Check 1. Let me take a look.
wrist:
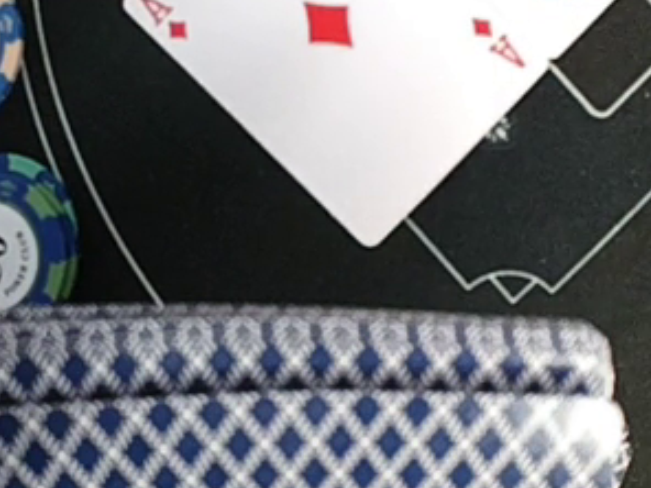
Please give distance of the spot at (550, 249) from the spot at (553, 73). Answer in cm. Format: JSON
{"result_cm": 4.1}
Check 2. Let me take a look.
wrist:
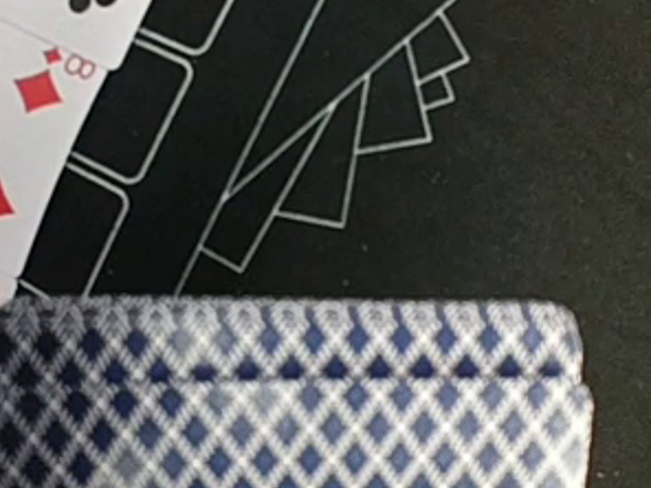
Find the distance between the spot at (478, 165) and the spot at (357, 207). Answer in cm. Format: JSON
{"result_cm": 3.0}
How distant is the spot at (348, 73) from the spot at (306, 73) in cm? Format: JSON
{"result_cm": 1.0}
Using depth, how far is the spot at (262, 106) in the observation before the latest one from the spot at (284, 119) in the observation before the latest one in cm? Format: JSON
{"result_cm": 0.6}
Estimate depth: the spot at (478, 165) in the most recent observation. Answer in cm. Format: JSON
{"result_cm": 17.0}
